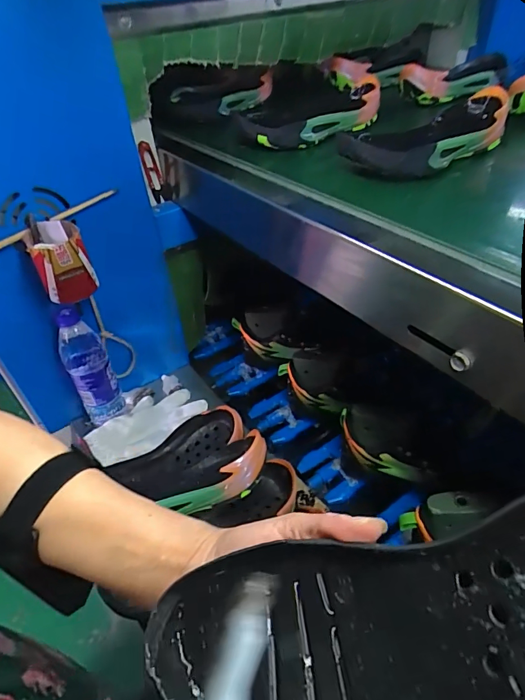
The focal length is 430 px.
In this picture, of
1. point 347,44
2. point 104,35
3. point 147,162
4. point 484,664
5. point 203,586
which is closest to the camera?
point 484,664

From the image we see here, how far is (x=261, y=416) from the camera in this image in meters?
0.750

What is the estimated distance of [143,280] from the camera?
69.7 cm

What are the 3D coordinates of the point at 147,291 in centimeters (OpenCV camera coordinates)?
(-19.2, -9.9, 71.5)

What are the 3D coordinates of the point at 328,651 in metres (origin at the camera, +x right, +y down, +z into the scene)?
(0.031, 0.144, 0.204)

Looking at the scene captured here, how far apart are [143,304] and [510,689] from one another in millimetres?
671

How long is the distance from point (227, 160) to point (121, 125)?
153 mm

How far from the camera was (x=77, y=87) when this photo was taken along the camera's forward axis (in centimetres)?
53.9

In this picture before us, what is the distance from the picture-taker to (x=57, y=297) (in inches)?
22.04

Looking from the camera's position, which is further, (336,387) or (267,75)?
(267,75)

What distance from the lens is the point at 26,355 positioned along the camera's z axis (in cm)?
64.6

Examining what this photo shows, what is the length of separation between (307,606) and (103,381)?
53.8 centimetres

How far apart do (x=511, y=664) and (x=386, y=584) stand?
0.054 m

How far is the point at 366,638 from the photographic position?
197 mm

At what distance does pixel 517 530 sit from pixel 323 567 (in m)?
0.093

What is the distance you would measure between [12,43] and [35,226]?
204 mm

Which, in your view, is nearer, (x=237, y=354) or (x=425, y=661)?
(x=425, y=661)

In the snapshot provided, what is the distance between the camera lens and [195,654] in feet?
0.713

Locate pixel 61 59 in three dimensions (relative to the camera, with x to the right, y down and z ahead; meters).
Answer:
(-0.237, -0.341, 0.502)

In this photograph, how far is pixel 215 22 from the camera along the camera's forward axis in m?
0.586

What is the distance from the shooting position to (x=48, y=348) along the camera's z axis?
2.112ft

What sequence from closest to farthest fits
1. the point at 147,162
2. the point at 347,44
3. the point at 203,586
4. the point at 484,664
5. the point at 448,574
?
the point at 484,664 < the point at 448,574 < the point at 203,586 < the point at 147,162 < the point at 347,44

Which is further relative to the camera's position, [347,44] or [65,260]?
[347,44]
